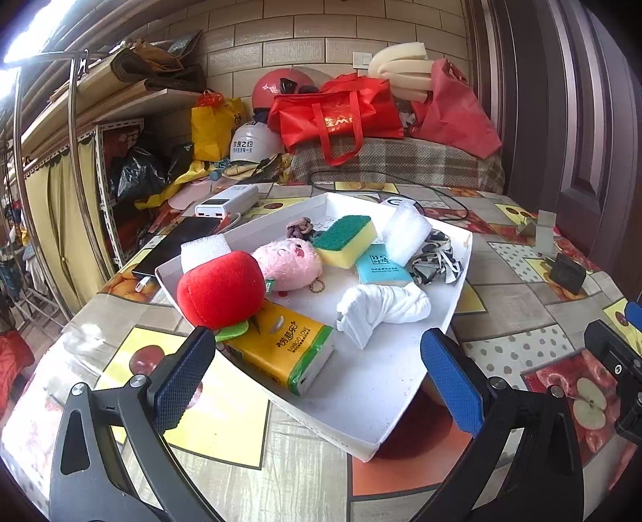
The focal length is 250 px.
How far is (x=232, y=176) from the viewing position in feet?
2.55

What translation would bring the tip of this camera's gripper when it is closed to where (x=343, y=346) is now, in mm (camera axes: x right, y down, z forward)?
(21, 31, 56)

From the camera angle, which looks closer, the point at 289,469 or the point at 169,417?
the point at 169,417

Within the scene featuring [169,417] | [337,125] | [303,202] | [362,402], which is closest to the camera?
[169,417]

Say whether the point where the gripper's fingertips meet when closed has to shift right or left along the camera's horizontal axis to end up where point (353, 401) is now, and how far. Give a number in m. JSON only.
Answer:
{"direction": "right", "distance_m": 0.024}

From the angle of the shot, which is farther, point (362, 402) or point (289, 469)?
point (362, 402)

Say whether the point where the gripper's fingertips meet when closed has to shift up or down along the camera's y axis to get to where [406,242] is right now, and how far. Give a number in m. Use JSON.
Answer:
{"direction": "up", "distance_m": 0.054}

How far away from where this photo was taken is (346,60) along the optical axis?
0.78 meters

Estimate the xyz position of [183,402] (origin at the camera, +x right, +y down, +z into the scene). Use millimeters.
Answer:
(-49, 51, 71)

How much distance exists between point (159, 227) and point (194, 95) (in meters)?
0.51

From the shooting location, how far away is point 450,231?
0.29 metres

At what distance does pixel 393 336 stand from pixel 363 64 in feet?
3.52

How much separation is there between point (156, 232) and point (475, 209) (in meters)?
1.02

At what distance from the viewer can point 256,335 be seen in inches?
6.38

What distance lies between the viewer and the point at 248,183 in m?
0.74

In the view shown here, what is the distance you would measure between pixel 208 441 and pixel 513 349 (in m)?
0.26

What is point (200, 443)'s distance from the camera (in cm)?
11.5

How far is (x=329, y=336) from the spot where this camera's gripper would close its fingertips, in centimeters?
3.7

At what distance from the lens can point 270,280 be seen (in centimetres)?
21.8

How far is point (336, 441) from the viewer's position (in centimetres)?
11.0

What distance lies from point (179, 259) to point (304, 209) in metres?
0.20

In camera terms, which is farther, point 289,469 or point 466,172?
point 466,172

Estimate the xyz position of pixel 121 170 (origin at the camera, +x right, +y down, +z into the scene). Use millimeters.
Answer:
(-760, -359, 686)

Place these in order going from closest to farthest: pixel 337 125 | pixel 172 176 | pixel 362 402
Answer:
pixel 362 402
pixel 337 125
pixel 172 176

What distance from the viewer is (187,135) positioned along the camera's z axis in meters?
0.93

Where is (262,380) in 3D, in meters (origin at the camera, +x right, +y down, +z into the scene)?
(-0.038, 0.082, 0.156)

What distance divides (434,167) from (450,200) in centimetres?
21.0
